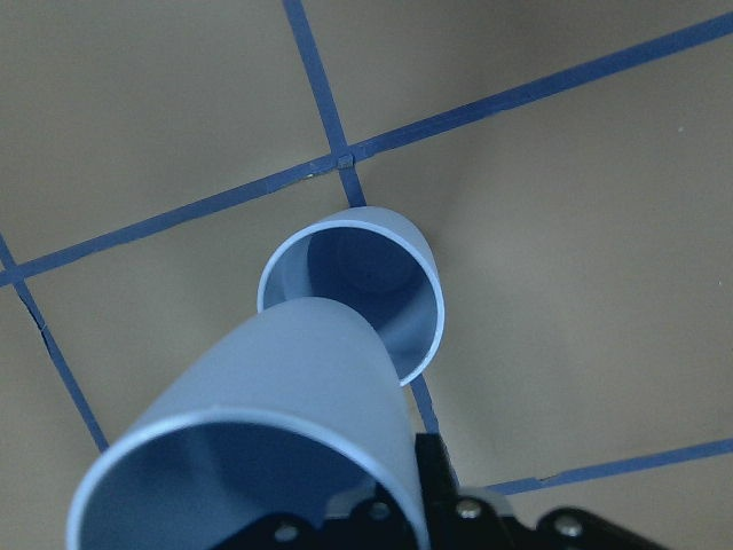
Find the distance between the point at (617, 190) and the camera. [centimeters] Approximately 29.2 cm.
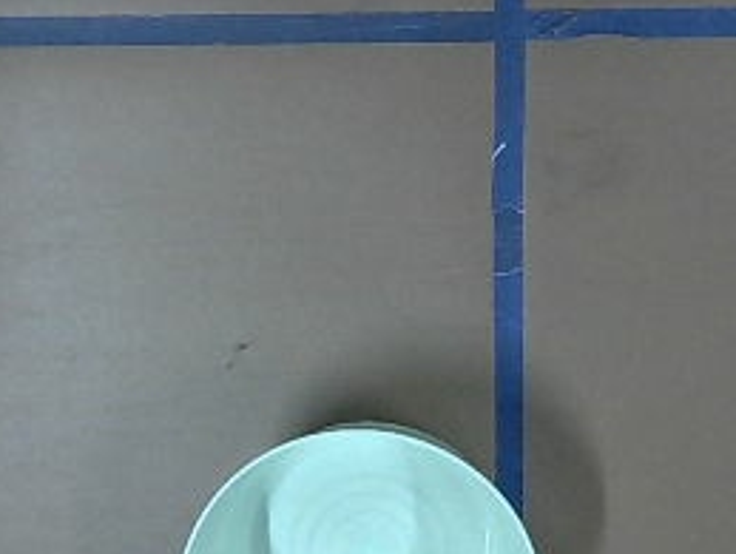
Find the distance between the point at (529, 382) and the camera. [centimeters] Approximately 46.2 cm.
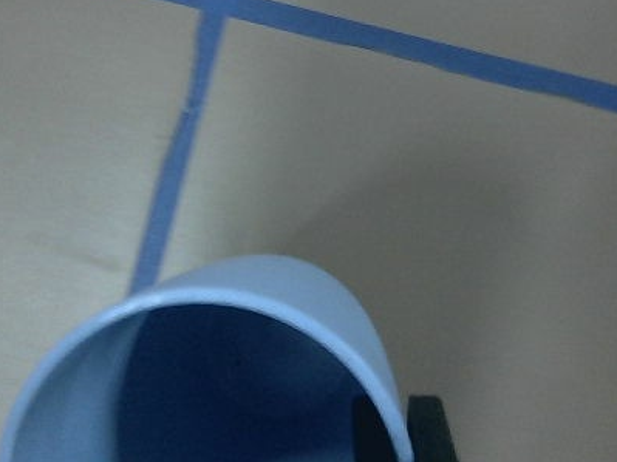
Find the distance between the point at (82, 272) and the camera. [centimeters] Approximately 28.6 cm.
